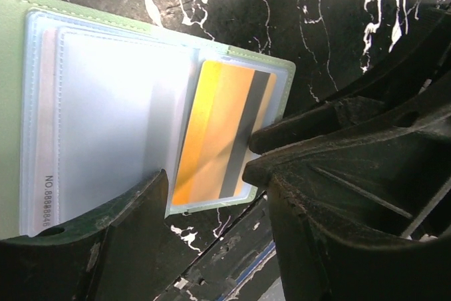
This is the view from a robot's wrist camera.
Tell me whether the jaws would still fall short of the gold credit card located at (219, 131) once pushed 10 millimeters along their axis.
yes
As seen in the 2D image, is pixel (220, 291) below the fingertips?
yes
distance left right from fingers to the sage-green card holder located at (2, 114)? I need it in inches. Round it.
3 to the left
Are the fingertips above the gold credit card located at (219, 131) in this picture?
no
